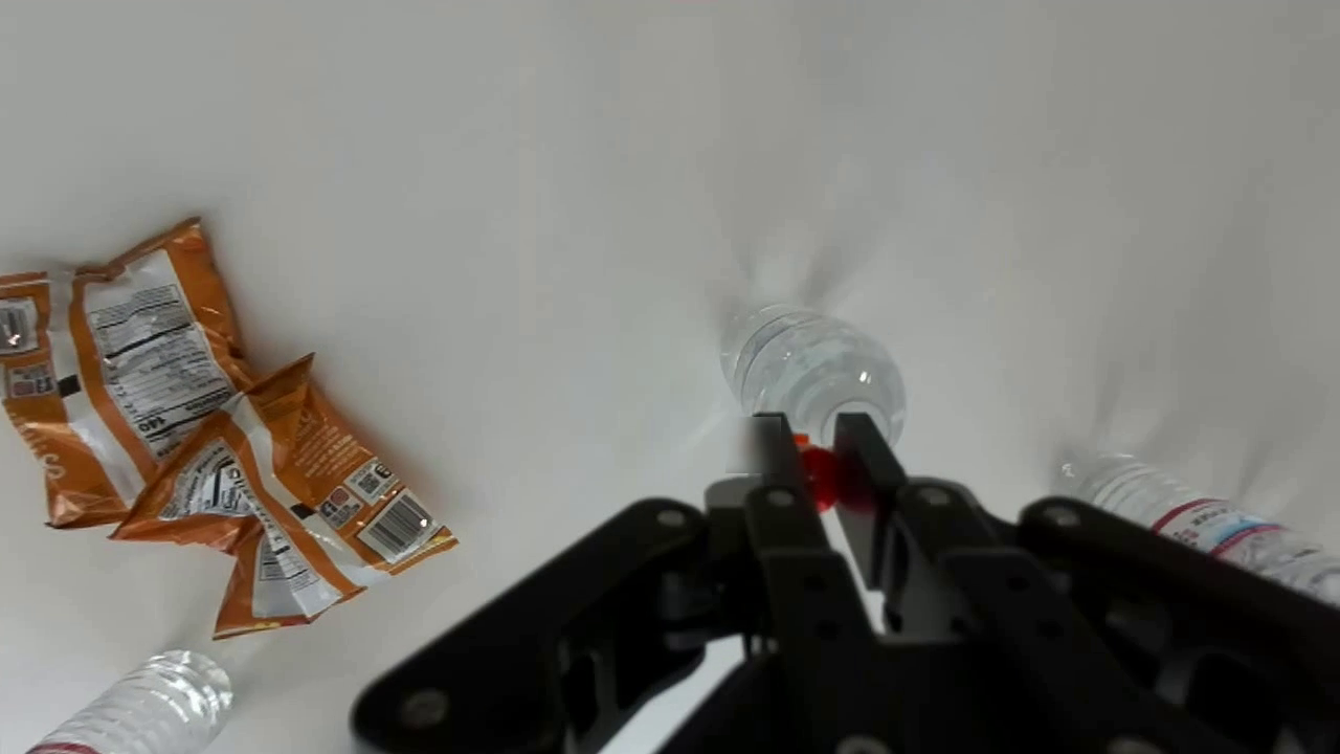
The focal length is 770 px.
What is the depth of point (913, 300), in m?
0.445
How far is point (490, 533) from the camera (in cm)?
47.0
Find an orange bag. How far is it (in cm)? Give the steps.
Location: (272, 464)
Endpoints: (198, 430), (335, 602)
Size in pixels = sqrt((335 - 198)**2 + (602 - 430)**2) = 220 px
Actual size ~ 11.7 cm
Distance from the camera = focal length * actual size / size in pixels = 770 * 11.7 / 220 = 41.0 cm
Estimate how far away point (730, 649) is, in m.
0.476
